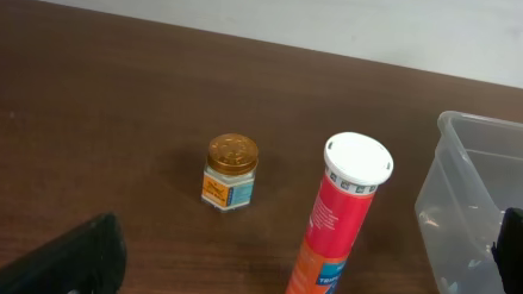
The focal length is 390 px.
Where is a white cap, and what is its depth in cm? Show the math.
Pixel: (356, 157)
Edge pixels: (325, 148), (391, 170)
Size in the image = √((391 − 325)² + (170 − 148)²) = 70 px
Real size ≈ 3.2 cm
Depth = focal length × real size ÷ size in the image = 390 × 3.2 ÷ 70 = 17.8 cm
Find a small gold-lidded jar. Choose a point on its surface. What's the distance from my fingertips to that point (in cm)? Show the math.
Where the fingertips would meet: at (310, 231), depth ≈ 9.5 cm
Small gold-lidded jar: at (232, 149), depth ≈ 30.0 cm
Ahead = object depth − fingertip depth = 30.0 − 9.5 = 20.5 cm
Right of the fingertips ≈ -6.2 cm
Down from the fingertips ≈ 0.8 cm
Distance = √(ahead² + right² + down²) = √(20.5² + (-6.2)² + 0.8²) = 21.4 cm
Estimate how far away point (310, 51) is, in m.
0.634
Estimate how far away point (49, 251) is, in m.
0.073
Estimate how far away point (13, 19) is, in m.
0.507
